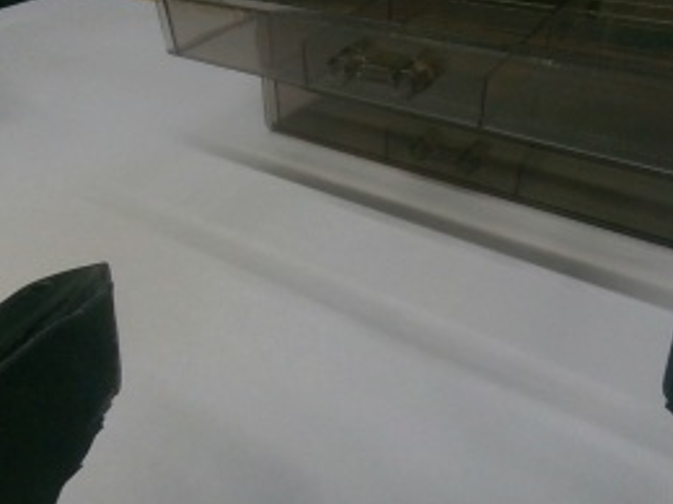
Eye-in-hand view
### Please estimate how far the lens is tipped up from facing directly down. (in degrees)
51 deg

